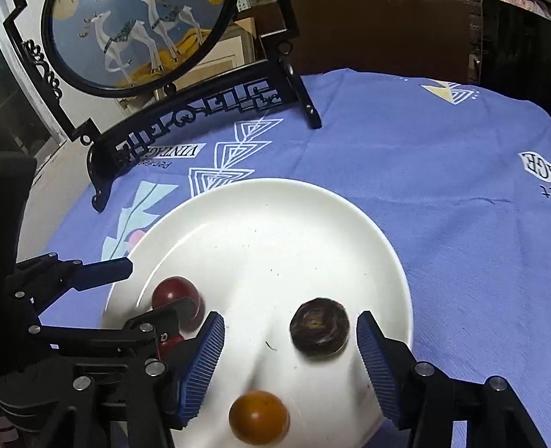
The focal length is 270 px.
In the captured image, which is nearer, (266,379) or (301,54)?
(266,379)

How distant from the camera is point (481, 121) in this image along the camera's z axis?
27.8 centimetres

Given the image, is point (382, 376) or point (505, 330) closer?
point (382, 376)

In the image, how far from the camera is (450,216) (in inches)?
8.14

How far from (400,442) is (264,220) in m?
0.21

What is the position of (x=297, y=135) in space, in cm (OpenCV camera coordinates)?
(2.9, -12.1, 35.1)

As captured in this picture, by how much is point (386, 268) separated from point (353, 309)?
0.123 feet

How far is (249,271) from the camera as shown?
0.739 feet

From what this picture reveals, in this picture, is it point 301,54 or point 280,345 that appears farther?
point 301,54

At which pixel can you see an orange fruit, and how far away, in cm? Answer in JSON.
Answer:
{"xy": [260, 417], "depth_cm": 12.3}

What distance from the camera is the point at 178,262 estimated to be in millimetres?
249

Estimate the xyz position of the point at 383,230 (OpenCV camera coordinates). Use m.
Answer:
(0.094, 0.005, 0.222)

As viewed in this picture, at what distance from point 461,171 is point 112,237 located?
446mm

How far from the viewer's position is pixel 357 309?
0.18 metres

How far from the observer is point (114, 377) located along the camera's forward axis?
80 mm

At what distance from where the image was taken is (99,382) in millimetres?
72

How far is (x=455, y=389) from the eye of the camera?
0.06m

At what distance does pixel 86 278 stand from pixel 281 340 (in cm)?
15.2

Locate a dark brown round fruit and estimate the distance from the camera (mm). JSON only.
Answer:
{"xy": [319, 327], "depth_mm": 158}
